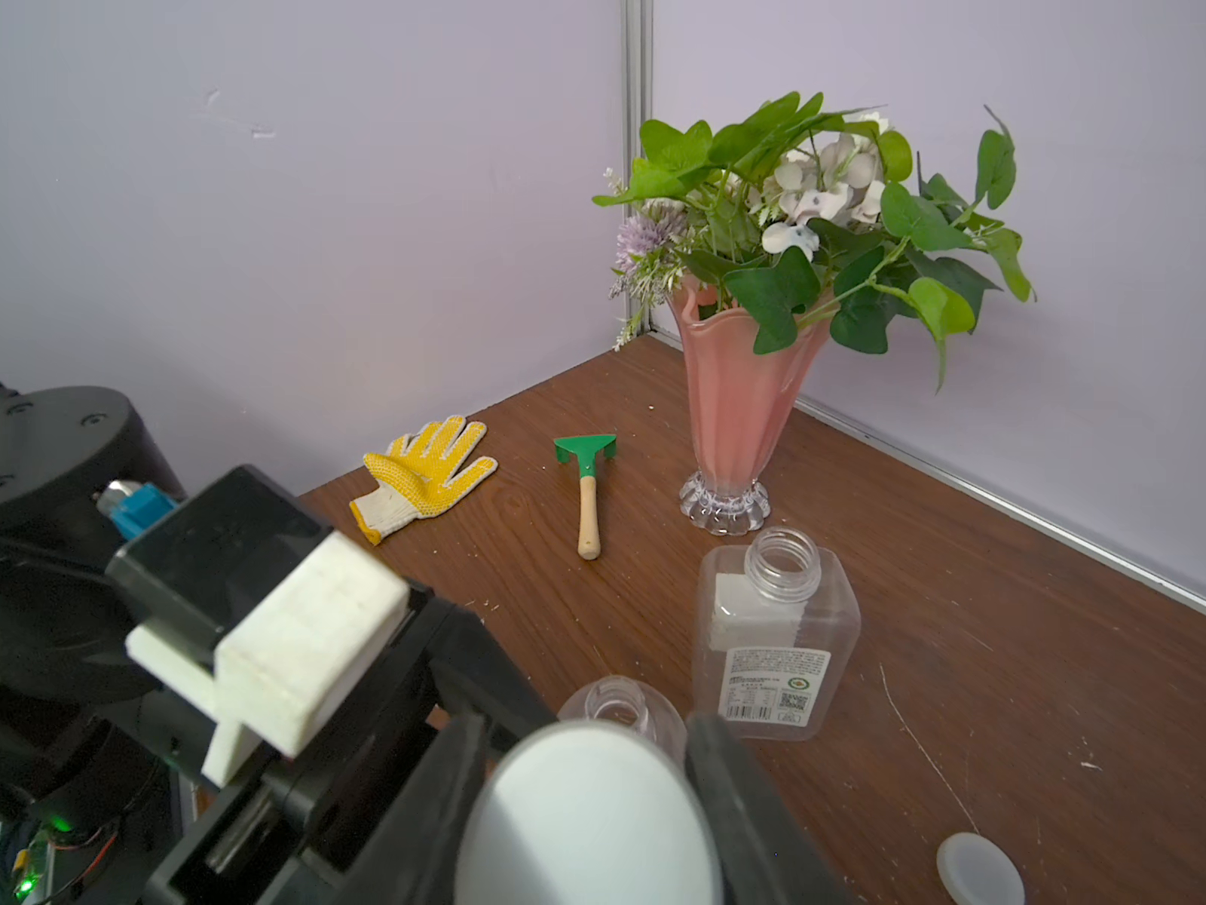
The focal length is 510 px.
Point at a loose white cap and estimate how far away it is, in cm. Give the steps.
Pixel: (979, 870)
Endpoints: (937, 868), (1016, 868)
Apparent size = 1016 - 937 = 79 px
Physical size ~ 4.7 cm
Depth = focal length * physical size / apparent size = 510 * 4.7 / 79 = 30.3 cm
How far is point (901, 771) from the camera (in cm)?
35.1
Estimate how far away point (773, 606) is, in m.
0.30
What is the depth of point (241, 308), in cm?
55.0
